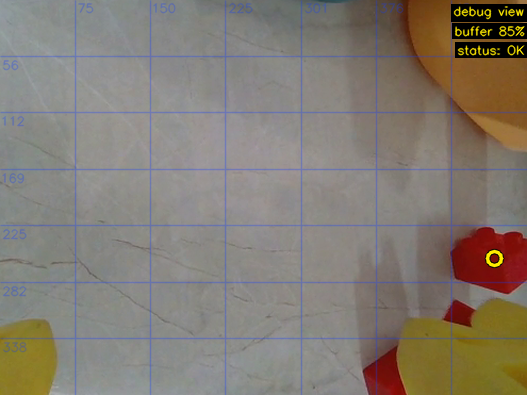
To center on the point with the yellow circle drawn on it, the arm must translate right.
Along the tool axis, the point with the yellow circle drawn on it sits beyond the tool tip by twelve centimetres.
